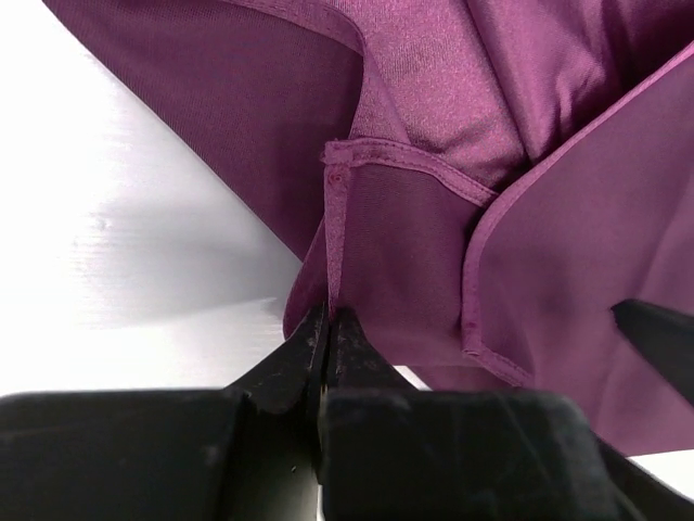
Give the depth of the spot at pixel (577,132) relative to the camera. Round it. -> 16cm.
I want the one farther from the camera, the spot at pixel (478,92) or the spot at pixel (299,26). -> The spot at pixel (478,92).
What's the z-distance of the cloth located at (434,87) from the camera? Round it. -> 14cm.
